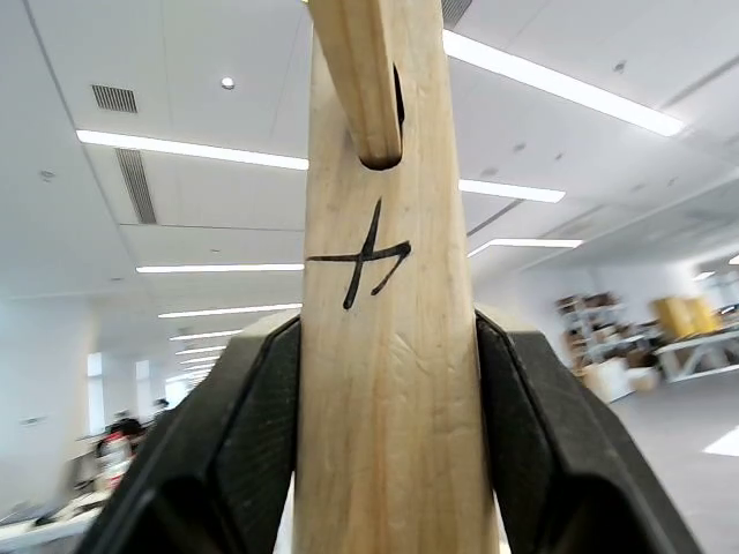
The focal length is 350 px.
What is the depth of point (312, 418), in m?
0.079
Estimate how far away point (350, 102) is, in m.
0.074
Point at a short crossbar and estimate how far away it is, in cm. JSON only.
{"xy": [359, 69], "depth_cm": 6.8}
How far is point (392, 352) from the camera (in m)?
0.079
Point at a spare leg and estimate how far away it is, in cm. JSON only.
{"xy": [386, 231], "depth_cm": 8.7}
